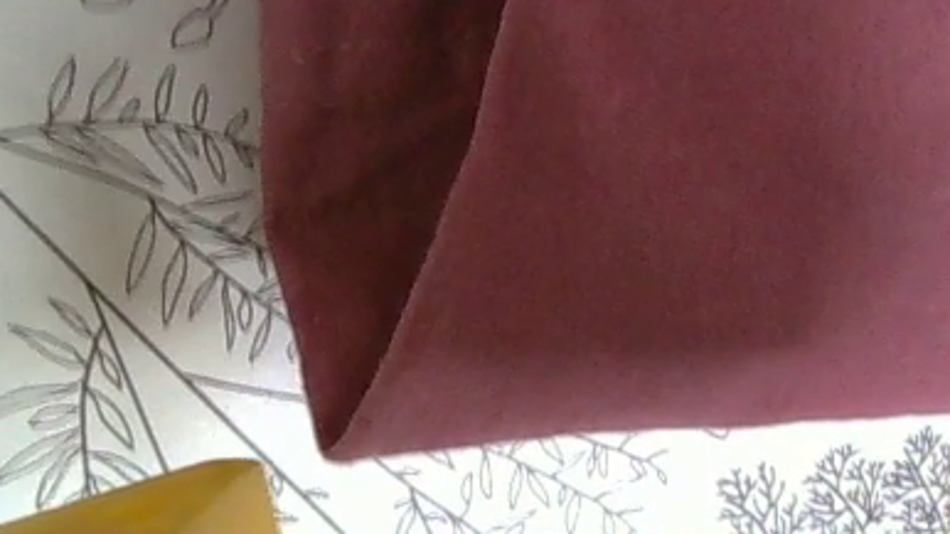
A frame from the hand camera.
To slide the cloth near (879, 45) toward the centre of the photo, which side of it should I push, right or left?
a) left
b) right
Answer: b
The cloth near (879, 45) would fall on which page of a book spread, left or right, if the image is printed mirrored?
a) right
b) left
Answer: b
